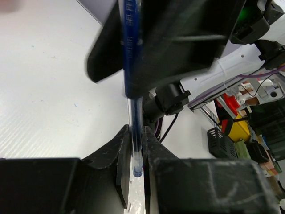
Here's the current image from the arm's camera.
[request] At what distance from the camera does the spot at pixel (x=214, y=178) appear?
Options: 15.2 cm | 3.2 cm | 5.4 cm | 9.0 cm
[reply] 3.2 cm
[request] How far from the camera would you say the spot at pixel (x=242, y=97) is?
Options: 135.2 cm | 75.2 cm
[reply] 135.2 cm
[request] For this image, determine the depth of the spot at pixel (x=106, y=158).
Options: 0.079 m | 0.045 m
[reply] 0.079 m
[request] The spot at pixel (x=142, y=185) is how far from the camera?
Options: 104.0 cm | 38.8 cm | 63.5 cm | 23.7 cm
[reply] 38.8 cm
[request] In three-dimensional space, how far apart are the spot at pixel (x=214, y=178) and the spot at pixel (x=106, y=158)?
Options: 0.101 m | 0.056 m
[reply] 0.056 m
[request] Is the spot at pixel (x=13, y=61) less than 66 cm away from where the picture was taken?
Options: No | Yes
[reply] Yes
